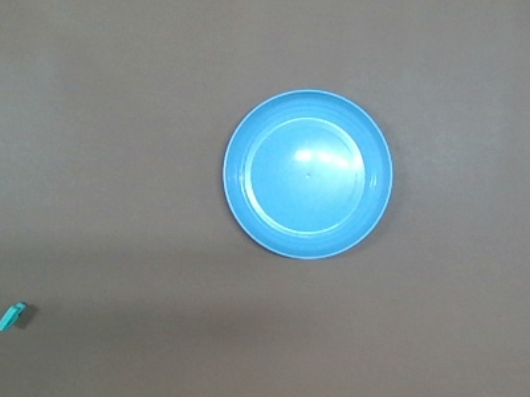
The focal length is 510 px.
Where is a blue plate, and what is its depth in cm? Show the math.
Position in the image: (306, 168)
Edges: (308, 90), (308, 258)
Apparent size = 258 - 90 = 168 px
True size ≈ 19.6 cm
Depth = focal length · true size / apparent size = 510 · 19.6 / 168 = 59.5 cm
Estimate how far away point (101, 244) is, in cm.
62.2
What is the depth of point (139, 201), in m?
0.619
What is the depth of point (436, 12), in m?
0.606
